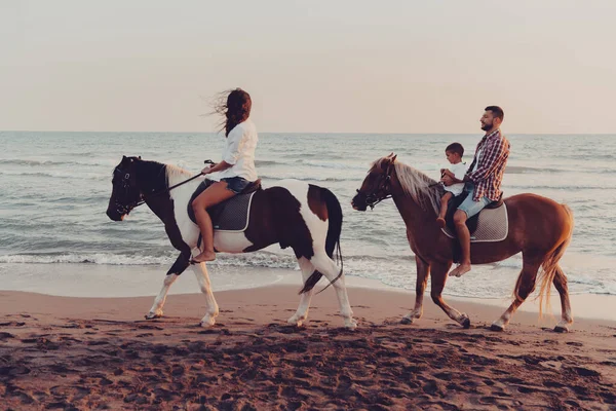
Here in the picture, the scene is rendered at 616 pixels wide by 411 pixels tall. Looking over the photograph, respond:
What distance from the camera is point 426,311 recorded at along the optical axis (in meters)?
7.71

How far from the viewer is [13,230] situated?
46.3ft

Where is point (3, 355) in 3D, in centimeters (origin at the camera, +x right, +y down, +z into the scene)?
(-260, 128, 516)

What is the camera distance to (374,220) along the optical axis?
14.9 metres

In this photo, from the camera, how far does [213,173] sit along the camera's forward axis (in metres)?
6.18

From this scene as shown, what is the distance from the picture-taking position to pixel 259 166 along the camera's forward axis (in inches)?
1399

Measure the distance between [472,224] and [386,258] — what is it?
17.0ft

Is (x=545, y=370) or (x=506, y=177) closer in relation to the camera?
(x=545, y=370)

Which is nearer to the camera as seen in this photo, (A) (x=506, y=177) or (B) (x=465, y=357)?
(B) (x=465, y=357)

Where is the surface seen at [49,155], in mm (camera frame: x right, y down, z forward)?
(-19002, -3664, 44438)

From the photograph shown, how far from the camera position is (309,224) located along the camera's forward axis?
6.07 metres

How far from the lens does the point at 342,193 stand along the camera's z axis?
2133 centimetres

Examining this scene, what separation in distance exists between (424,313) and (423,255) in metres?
1.47

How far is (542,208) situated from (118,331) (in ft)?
15.0

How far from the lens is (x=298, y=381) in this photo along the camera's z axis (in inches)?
183

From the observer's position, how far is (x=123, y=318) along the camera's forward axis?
688 centimetres

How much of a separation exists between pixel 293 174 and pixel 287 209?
2514 cm

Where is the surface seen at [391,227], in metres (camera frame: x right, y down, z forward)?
(1.96, 0.52, 14.13)

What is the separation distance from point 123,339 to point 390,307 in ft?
11.9

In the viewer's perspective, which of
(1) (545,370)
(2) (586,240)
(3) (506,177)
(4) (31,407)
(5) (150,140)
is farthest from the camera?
(5) (150,140)

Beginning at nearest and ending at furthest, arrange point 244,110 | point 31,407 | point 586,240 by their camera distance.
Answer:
point 31,407, point 244,110, point 586,240

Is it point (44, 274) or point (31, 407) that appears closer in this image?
point (31, 407)

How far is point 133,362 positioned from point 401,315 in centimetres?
356
